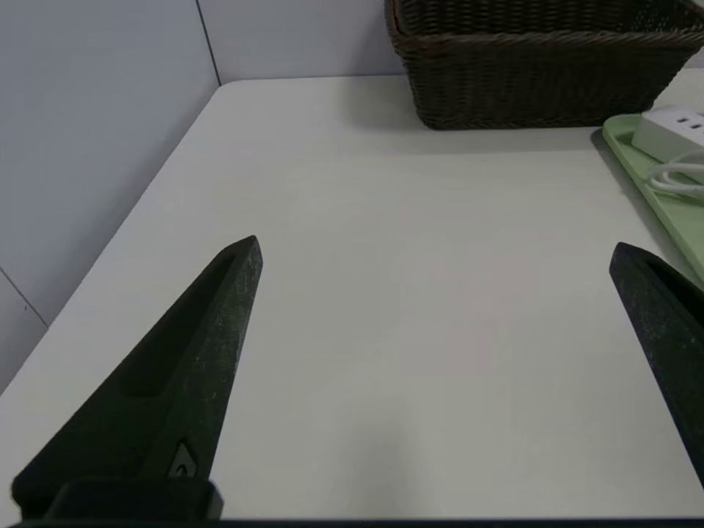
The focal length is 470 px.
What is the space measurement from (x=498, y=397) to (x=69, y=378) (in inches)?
9.56

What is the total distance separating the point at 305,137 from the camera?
48.8cm

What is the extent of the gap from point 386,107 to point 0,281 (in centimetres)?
38.4

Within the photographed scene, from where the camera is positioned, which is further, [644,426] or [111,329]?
[111,329]

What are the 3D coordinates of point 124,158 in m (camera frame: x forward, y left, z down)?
(0.428, 0.195, -0.092)

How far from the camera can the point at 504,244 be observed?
1.102 feet

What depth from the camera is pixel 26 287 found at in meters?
0.324

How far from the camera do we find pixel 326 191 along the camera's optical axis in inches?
16.10

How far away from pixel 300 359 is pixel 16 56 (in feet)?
0.853

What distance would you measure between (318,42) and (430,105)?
0.211 meters

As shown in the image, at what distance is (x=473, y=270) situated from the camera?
31.8 centimetres

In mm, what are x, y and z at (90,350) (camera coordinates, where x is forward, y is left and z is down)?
(300, 157, 53)

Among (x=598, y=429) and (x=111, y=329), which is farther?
(x=111, y=329)

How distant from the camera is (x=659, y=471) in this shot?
8.07 inches

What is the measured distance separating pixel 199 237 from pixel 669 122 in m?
0.407

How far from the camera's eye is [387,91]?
0.564 m

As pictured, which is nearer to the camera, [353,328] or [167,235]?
[353,328]

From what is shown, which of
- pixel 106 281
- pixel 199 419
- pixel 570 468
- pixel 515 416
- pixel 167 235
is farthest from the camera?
pixel 167 235

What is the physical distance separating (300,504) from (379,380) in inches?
2.91

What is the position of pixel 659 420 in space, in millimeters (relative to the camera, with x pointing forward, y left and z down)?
(223, -156, 79)

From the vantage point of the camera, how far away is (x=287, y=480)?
226 millimetres

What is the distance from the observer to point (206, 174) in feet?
1.467

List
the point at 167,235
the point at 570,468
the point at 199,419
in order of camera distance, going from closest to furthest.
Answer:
1. the point at 199,419
2. the point at 570,468
3. the point at 167,235
